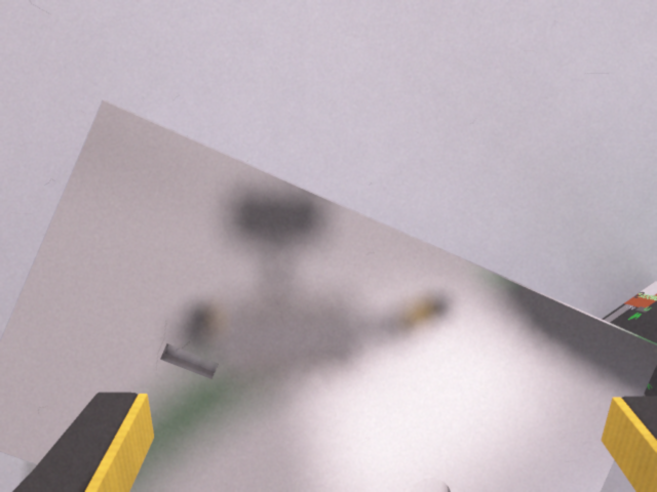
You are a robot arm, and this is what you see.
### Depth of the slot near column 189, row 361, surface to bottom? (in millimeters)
6

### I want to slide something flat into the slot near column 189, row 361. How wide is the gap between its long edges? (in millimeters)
5

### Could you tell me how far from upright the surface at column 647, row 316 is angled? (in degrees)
0

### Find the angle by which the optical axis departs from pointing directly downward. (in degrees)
7

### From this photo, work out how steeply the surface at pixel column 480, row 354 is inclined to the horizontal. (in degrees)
0

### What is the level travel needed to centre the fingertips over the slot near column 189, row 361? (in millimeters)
45

